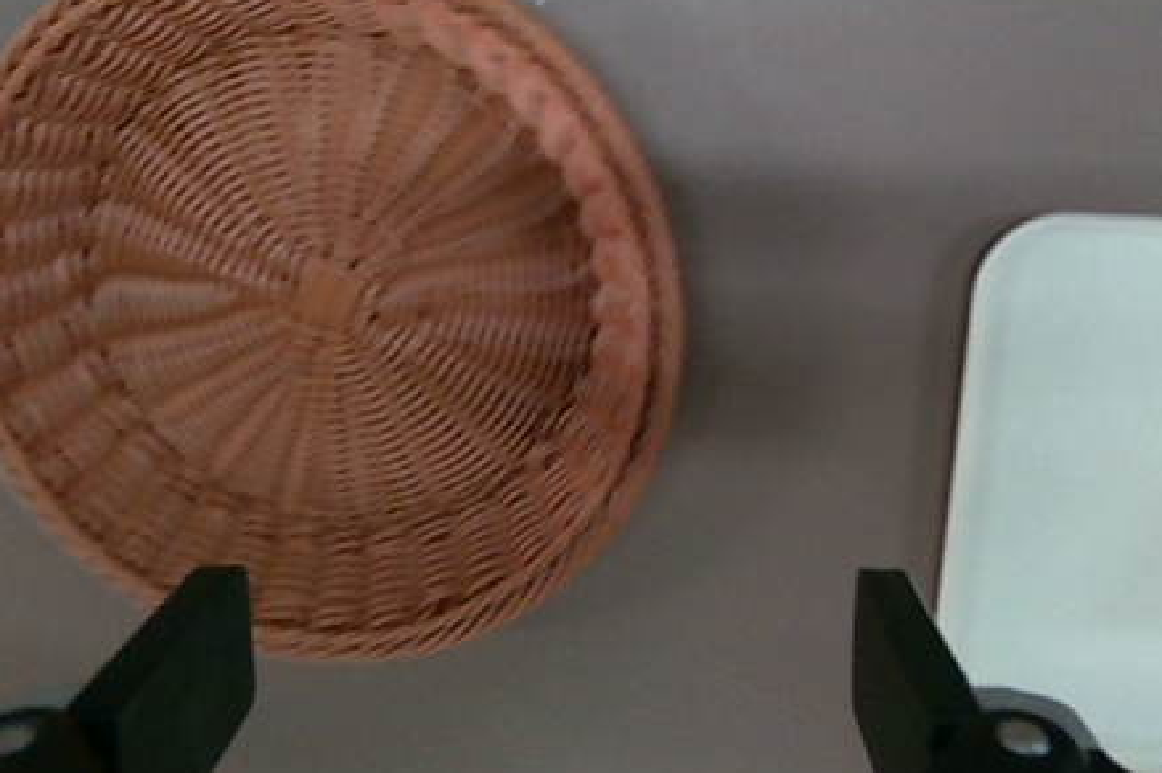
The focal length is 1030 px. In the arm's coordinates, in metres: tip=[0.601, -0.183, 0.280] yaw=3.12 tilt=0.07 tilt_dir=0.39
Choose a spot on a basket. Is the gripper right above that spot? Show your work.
Basket: at (308, 303)
Spot straight below the gripper: (638, 276)
Gap right in the image ~ -0.143 m
Gap up in the image ~ -0.021 m
Image right, in the arm's axes = (cos(yaw), sin(yaw)) = (cos(3.12), sin(3.12)) = (-1.000, 0.022)
Image up, in the arm's axes = (-sin(yaw), cos(yaw)) = (-0.022, -1.000)
Move = gap right * image right + gap up * image up = -0.143 * (-1.000, 0.022) + (-0.021) * (-0.022, -1.000) = (0.143, 0.018) m
Target = tip + move = (0.601, -0.183) + (0.143, 0.018) = (0.744, -0.165) m
Length of the move = sqrt(0.143**2 + 0.018**2) = 0.144 m
Lined up (within 0.02 m)? 0.144 >= 0.02, so no
